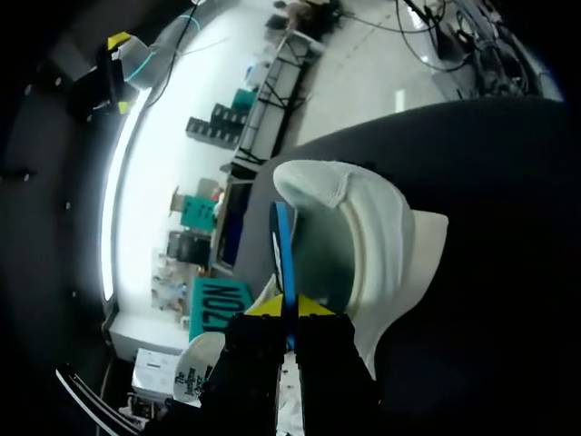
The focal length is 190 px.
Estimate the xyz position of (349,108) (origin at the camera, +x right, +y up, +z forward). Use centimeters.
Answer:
(53.6, 106.0, 149.8)

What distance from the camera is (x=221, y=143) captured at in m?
2.325

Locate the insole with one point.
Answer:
(280, 240)

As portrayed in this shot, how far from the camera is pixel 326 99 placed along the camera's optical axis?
191.4 cm

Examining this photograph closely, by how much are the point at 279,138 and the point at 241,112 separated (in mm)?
842

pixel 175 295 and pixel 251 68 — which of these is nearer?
pixel 251 68

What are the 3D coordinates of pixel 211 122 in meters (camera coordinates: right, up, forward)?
(-1.053, 1.320, 2.115)

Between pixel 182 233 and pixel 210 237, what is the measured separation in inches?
15.65

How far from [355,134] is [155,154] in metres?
2.932

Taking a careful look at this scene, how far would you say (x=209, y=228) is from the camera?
244.9cm

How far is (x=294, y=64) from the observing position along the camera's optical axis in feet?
8.824

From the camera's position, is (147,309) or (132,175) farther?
(147,309)

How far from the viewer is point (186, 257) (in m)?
2.247

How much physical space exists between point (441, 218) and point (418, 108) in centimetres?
12.3

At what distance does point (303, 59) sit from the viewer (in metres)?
2.684

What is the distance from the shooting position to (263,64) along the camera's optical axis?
2.246 metres

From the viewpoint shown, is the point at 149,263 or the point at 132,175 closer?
the point at 132,175

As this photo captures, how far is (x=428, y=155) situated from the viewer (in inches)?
5.12
